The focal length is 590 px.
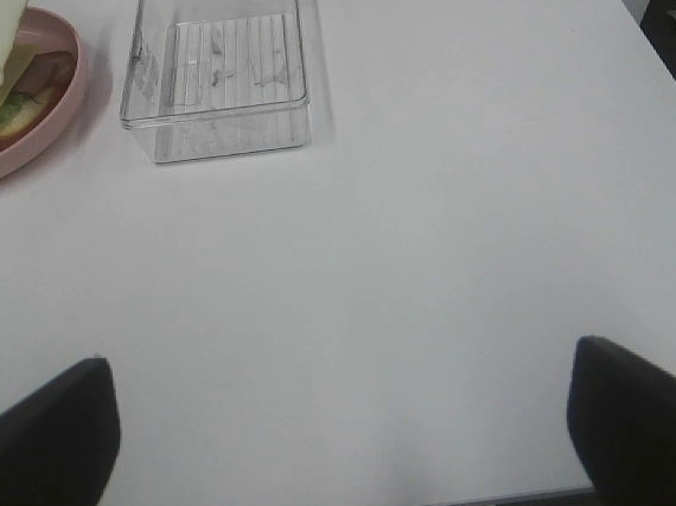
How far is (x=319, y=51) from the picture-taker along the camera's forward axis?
1.650 ft

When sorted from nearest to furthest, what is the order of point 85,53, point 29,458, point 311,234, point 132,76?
1. point 29,458
2. point 311,234
3. point 132,76
4. point 85,53

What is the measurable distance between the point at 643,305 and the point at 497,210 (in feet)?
0.339

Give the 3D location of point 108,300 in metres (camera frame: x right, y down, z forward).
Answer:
(-0.147, 0.030, 0.382)

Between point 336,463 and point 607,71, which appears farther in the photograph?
point 607,71

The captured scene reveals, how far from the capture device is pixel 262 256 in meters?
0.391

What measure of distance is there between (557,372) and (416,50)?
0.290 metres

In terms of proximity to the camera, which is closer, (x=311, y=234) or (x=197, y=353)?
(x=197, y=353)

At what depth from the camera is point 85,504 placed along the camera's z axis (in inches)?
4.20

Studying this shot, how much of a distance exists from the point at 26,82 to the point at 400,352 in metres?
0.360

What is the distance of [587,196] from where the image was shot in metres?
0.398

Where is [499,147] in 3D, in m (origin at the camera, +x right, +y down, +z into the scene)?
(0.117, -0.076, 0.428)

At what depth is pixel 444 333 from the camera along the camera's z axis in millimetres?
352

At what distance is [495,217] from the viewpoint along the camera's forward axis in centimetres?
39.5

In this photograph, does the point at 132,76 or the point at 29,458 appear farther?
the point at 132,76

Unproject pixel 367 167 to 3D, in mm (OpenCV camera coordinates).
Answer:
(21, -62, 427)

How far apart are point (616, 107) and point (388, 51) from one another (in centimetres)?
18.3

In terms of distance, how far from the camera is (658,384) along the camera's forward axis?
3.81 inches

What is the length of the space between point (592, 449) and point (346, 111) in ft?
1.243

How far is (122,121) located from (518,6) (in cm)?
34.7

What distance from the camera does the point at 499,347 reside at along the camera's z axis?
0.344 meters

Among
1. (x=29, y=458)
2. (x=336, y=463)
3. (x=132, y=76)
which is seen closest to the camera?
(x=29, y=458)

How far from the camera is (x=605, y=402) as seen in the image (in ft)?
0.353
